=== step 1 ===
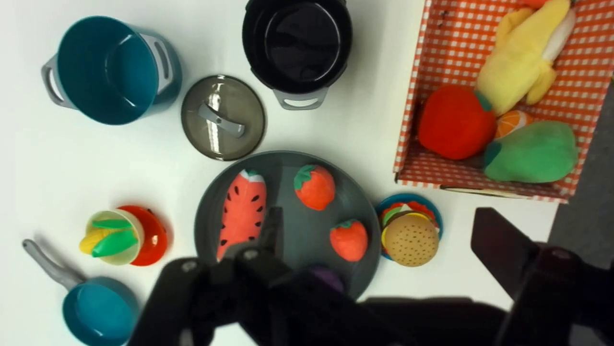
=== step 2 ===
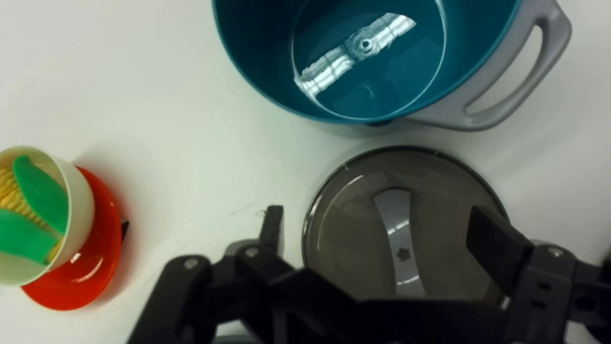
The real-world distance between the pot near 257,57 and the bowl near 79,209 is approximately 13.4 centimeters.
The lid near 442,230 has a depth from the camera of 18.8 centimeters.
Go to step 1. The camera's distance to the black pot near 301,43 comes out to 42.4 centimeters.
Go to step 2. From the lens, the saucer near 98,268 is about 22.3 centimeters away.
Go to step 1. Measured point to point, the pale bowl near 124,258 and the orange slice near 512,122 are 51.1 centimeters apart.
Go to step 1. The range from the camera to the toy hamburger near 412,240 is 41.5 centimeters.
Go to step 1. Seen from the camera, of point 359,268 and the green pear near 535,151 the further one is point 359,268.
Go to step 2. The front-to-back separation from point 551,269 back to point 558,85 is 8.3 centimeters.
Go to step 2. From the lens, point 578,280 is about 10.9 centimeters away.
